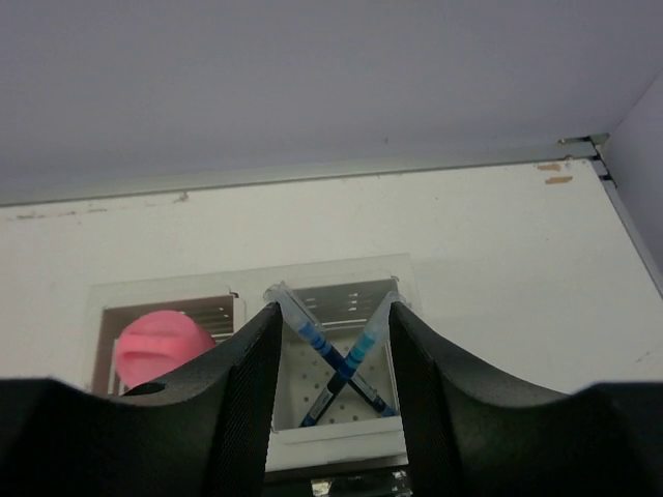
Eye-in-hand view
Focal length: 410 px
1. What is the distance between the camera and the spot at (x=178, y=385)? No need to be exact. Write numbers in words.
eight centimetres
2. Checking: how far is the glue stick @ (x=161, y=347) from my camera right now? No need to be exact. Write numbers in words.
nineteen centimetres
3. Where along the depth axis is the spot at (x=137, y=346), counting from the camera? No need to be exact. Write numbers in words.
nineteen centimetres
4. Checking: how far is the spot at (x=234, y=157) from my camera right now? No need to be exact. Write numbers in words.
forty-five centimetres
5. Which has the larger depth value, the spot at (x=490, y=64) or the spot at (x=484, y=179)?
the spot at (x=484, y=179)
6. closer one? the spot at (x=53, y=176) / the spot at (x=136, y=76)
the spot at (x=136, y=76)
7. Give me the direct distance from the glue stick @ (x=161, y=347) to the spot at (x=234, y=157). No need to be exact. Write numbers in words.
thirty centimetres
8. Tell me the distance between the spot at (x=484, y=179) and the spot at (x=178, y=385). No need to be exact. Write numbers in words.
forty-two centimetres
